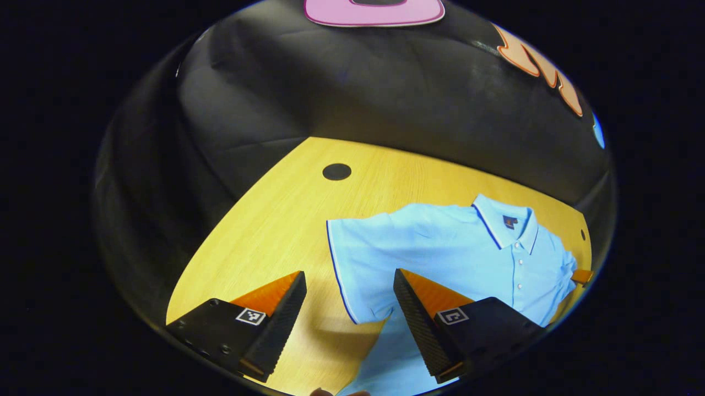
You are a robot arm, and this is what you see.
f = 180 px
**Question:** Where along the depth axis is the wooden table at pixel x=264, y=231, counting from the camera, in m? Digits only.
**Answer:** 0.207

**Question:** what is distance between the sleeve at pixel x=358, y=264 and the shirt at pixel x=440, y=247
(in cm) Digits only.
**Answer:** 11.0

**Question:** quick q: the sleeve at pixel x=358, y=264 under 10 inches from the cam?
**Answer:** Yes.

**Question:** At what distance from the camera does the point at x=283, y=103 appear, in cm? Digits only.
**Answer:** 31.2

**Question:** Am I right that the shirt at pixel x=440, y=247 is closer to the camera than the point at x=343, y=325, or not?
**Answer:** No.

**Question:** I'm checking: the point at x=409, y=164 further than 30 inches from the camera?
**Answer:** No.

